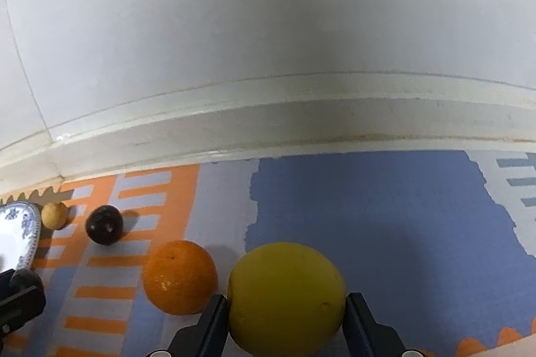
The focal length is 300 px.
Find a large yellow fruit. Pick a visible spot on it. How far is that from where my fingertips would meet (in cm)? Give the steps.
Where the fingertips would meet: pixel (288, 302), depth ≈ 12.9 cm
Large yellow fruit: pixel (286, 299), depth ≈ 9.8 cm
Ahead = object depth - fingertip depth = 9.8 - 12.9 = -3.1 cm
Right of the fingertips ≈ -0.1 cm
Down from the fingertips ≈ -1.0 cm
Straight-line distance = √(ahead² + right² + down²) = √((-3.1)² + (-0.1)² + (-1.0)²) = 3.3 cm
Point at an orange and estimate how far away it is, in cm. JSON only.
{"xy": [180, 283], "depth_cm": 13.6}
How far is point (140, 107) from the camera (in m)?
0.249
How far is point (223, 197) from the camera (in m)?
0.221
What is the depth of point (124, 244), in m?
0.196
